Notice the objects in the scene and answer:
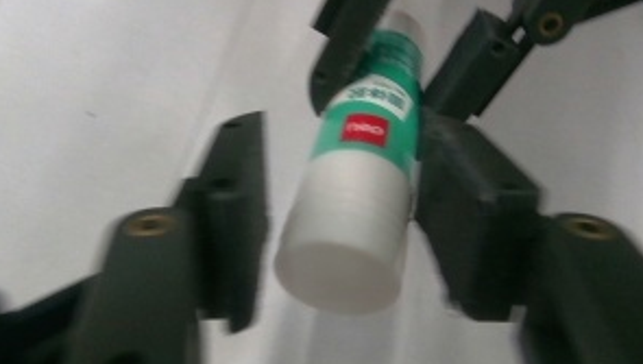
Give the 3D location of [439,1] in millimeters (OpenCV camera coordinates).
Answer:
(49, -76, 201)

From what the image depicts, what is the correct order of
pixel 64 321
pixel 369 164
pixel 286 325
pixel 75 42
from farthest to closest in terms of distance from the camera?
pixel 75 42, pixel 286 325, pixel 369 164, pixel 64 321

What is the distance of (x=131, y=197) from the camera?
0.529 ft

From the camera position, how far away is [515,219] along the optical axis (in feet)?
0.254

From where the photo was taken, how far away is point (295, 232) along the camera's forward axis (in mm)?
86

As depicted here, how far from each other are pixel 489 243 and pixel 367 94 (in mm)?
46

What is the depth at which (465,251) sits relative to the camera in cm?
8.4

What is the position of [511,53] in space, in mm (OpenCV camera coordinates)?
(46, -31, 116)

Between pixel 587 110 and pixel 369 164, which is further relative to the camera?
pixel 587 110

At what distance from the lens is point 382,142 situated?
0.099 meters

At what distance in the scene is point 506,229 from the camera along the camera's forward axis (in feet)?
0.256

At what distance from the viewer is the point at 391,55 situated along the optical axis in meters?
0.128

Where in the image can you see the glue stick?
(352,210)

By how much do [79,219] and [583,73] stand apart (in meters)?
0.202

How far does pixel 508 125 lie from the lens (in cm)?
18.6

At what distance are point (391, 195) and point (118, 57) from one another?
0.440 ft

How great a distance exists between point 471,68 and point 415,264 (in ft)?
0.238

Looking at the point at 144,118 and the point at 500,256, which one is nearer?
the point at 500,256
